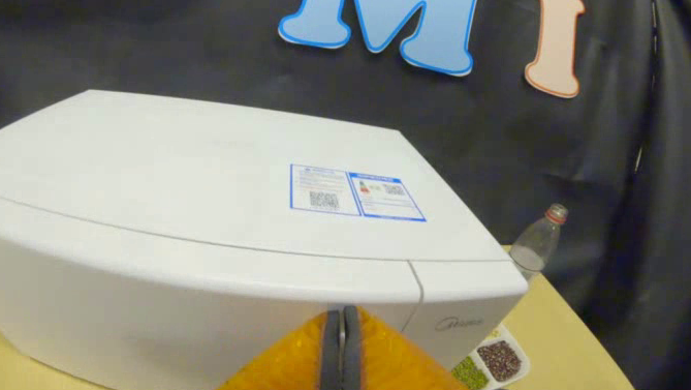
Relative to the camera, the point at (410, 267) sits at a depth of 0.162 m.
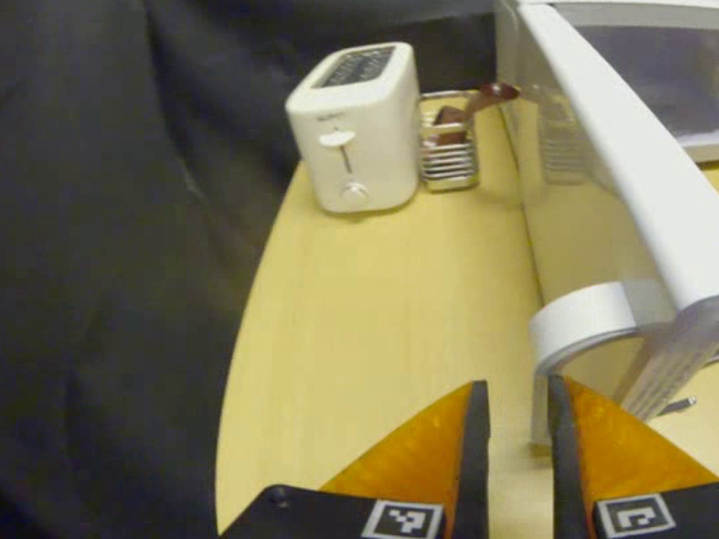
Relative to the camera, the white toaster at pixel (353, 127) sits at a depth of 0.438 m.
